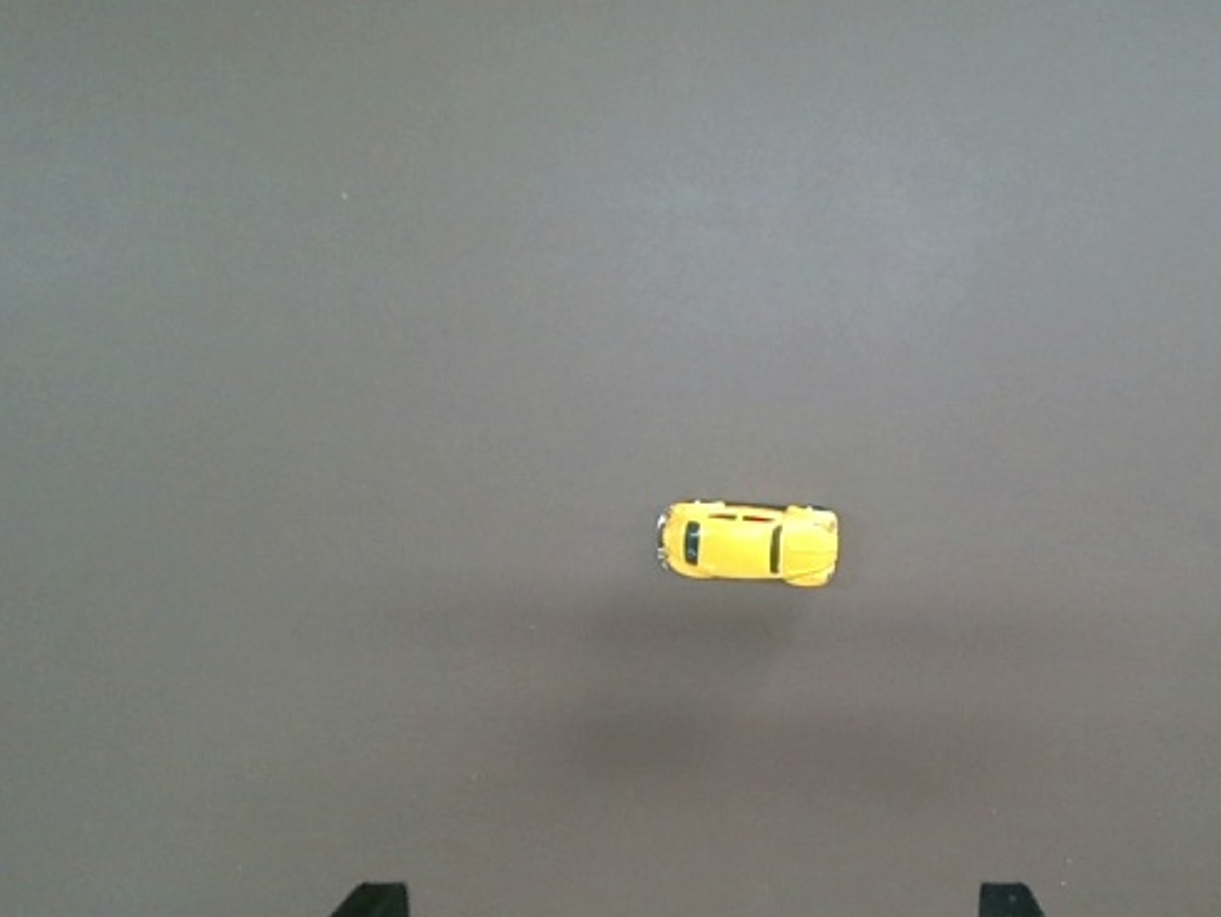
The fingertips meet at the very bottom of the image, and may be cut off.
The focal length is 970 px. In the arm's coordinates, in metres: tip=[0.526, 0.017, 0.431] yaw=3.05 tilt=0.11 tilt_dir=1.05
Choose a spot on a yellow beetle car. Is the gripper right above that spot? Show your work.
Yellow beetle car: at (746, 541)
Where the gripper would land: (774, 501)
Gap right in the image ≈ -0.015 m
Gap up in the image ≈ -0.018 m
Image right, in the arm's axes = (cos(yaw), sin(yaw)) = (cos(3.05), sin(3.05)) = (-0.996, 0.091)
Image up, in the arm's axes = (-sin(yaw), cos(yaw)) = (-0.091, -0.996)
Move = gap right × image right + gap up × image up = -0.015 × (-0.996, 0.091) + (-0.018) × (-0.091, -0.996) = (0.017, 0.017) m
New position = tip + move = (0.526, 0.017) + (0.017, 0.017) = (0.543, 0.034) m
Length of the move = √(0.017² + 0.017²) = 0.024 m
Lined up (within 0.02 m)? 0.024 ≥ 0.02, so no
